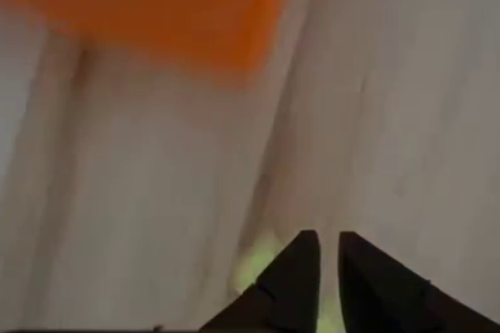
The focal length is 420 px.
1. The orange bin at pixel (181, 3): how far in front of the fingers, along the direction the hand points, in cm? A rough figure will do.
8 centimeters
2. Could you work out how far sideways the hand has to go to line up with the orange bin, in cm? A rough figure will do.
6 centimeters left
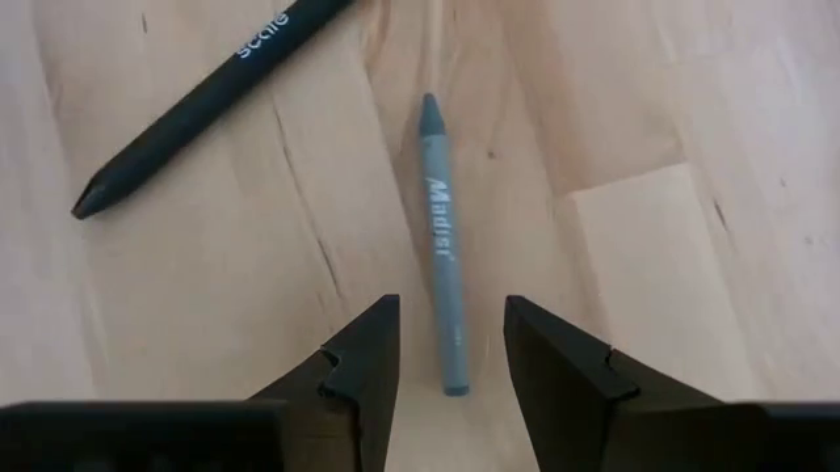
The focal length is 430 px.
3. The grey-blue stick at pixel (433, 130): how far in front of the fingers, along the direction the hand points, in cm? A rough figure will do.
4 centimeters
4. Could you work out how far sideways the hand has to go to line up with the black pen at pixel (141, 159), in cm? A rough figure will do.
9 centimeters left
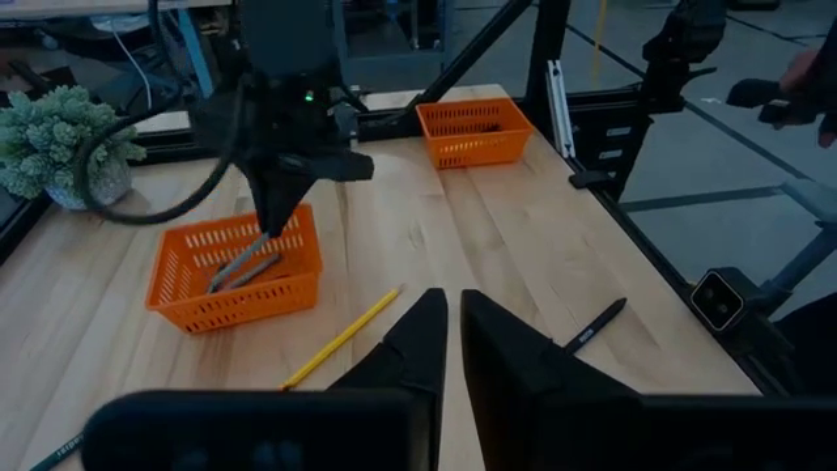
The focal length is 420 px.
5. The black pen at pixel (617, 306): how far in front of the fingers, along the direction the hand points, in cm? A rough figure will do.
28 centimeters
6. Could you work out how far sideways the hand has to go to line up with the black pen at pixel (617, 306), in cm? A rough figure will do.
19 centimeters right
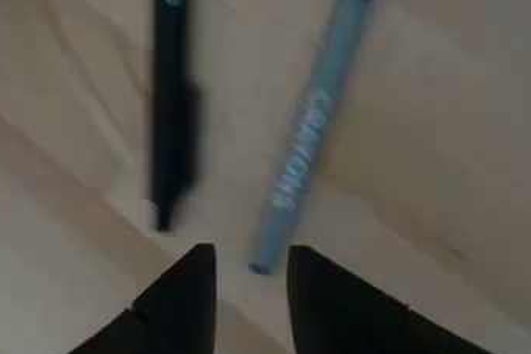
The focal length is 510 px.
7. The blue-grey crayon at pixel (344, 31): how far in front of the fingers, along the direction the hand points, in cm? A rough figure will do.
4 centimeters
